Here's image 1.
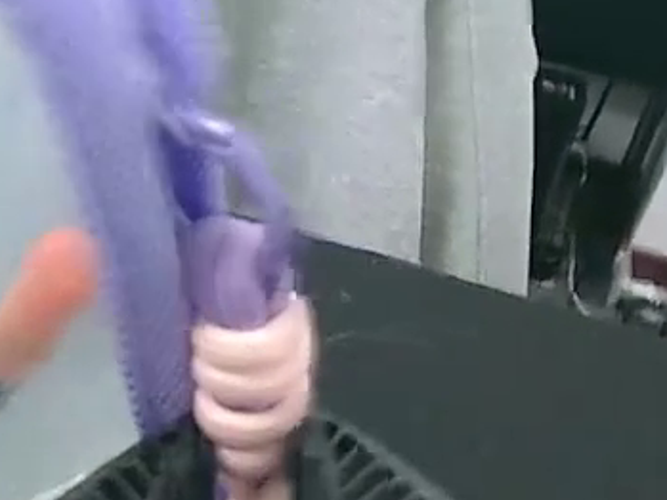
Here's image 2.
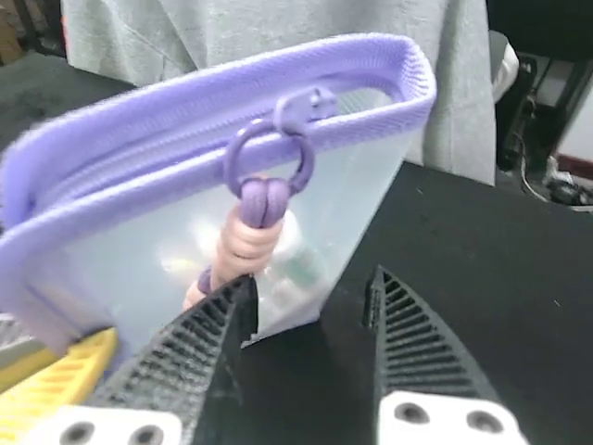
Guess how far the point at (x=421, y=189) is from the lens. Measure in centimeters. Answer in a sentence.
From the viewpoint of this photo, the point at (x=421, y=189) is 39.6 cm away.

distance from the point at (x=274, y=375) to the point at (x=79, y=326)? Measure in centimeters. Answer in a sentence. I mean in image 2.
The Euclidean distance from the point at (x=274, y=375) to the point at (x=79, y=326) measures 15.8 cm.

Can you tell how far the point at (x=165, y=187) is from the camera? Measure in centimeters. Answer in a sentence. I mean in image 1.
The point at (x=165, y=187) sits 11.4 cm from the camera.

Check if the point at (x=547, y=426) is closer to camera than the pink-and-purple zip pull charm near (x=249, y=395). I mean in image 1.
no

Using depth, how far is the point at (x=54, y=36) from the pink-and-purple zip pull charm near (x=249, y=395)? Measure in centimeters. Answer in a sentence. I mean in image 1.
The point at (x=54, y=36) and the pink-and-purple zip pull charm near (x=249, y=395) are 5.4 cm apart.

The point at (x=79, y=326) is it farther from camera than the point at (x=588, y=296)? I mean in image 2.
no

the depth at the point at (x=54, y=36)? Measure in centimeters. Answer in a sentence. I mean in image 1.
Relative to the camera, the point at (x=54, y=36) sits at a depth of 9.9 cm.

